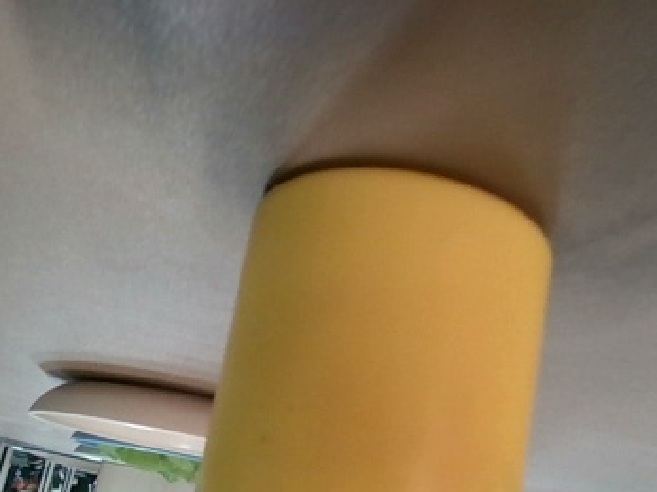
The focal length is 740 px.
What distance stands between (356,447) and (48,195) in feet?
0.343

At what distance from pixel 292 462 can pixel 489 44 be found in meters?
0.068

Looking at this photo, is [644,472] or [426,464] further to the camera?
[644,472]

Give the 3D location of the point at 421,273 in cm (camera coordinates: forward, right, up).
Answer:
(12.3, 1.6, -0.5)

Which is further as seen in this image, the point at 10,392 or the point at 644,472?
the point at 10,392

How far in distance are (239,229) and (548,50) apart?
9.5 centimetres

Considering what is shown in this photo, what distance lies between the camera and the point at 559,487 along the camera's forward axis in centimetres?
58.2

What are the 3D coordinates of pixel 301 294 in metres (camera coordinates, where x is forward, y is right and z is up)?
(0.126, -0.004, -0.009)

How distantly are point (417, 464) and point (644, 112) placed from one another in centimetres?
6.2

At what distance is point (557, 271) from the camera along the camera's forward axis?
0.539 feet

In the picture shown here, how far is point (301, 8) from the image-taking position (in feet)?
0.322

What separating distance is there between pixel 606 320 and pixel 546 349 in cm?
3.6

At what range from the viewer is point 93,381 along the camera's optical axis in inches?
18.75

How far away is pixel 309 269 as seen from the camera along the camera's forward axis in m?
0.127

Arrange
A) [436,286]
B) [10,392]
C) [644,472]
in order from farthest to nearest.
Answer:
[10,392]
[644,472]
[436,286]

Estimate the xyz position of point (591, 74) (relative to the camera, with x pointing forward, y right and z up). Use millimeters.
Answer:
(99, 35, 23)

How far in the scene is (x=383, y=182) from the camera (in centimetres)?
13.0

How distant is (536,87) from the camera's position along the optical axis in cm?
10.4

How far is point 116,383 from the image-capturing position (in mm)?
459

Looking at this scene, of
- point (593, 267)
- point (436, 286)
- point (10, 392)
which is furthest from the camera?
point (10, 392)

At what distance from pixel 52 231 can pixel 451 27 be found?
141mm

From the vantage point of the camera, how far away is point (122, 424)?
17.10 inches
